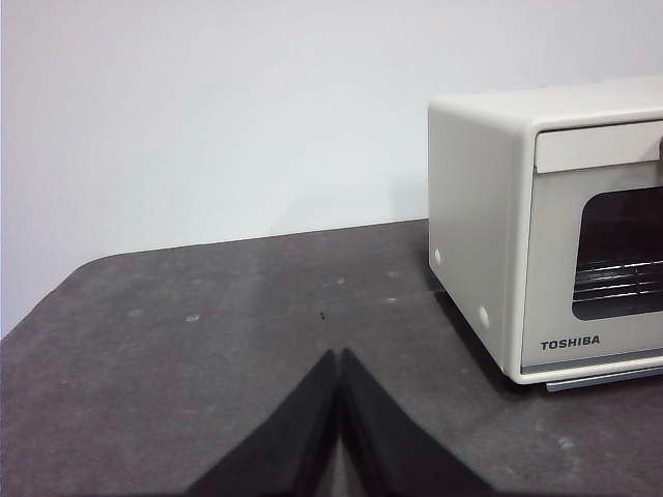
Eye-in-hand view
depth of pixel (333, 406)
Answer in cm.
10

Which is closer to the camera if you compare pixel (534, 305) and pixel (450, 368)?
pixel (534, 305)

how far away is pixel (639, 425) from the camera in this shot
Answer in cm.
32

which is nearer, pixel (20, 90) or pixel (614, 436)
pixel (614, 436)

I want to know how far pixel (405, 171) is from the camera. Answer in cm.
74

